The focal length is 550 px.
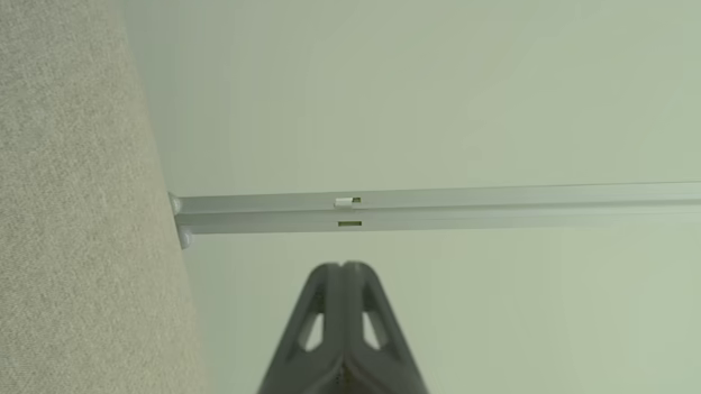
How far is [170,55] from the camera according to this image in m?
0.664

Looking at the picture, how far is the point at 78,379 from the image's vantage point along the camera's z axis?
0.241 m

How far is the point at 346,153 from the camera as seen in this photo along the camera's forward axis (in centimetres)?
70.7

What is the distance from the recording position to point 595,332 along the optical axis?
846 millimetres

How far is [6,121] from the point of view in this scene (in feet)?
0.681

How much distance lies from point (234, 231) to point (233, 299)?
12.6 centimetres

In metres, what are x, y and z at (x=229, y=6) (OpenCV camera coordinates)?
(-0.134, -0.212, 0.630)

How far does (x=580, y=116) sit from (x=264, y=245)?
0.445 meters

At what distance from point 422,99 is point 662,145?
0.293 metres

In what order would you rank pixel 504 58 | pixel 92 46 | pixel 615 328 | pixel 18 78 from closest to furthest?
1. pixel 18 78
2. pixel 92 46
3. pixel 504 58
4. pixel 615 328

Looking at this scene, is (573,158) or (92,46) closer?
(92,46)

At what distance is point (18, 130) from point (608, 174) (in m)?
0.665

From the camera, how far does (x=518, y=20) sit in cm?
61.9

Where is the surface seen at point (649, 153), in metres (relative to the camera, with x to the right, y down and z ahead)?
(0.361, -0.052, 0.688)

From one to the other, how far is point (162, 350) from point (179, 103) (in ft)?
1.398

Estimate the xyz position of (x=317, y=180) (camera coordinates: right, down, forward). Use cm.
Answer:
(-4.3, -2.1, 73.1)

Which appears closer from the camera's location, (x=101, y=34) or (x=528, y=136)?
(x=101, y=34)

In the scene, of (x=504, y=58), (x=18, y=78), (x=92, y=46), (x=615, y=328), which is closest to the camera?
(x=18, y=78)

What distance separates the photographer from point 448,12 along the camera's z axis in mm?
619

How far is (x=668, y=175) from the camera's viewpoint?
2.304 feet

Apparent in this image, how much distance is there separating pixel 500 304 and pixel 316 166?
351 millimetres

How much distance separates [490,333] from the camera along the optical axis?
851 millimetres
